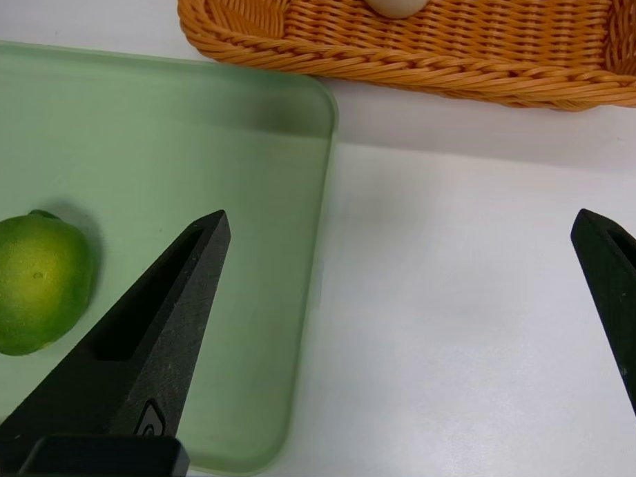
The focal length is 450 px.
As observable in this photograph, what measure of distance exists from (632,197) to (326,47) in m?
0.227

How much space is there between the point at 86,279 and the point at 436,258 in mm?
223

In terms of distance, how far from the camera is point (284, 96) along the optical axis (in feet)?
1.075

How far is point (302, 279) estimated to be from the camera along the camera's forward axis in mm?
304

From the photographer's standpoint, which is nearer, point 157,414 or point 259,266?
point 157,414

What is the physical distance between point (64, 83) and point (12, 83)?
40 mm

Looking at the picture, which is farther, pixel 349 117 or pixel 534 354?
pixel 349 117

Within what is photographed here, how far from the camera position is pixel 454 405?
0.918 ft

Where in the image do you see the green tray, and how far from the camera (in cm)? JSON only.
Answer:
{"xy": [191, 130], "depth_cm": 33.3}

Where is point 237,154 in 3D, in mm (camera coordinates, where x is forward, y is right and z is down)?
(325, -56, -60)

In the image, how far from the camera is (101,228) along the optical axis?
0.330m

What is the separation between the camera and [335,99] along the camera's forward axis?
0.323m

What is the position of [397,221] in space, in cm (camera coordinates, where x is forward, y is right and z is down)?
(30.4, 5.5, -1.1)

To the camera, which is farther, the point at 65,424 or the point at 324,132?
the point at 324,132

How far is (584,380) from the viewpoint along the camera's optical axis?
0.271m

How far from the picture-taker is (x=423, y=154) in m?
0.309

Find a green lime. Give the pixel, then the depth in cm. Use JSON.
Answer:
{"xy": [28, 281], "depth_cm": 26.6}

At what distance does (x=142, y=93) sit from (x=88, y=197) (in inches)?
3.34

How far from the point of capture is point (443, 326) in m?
0.289
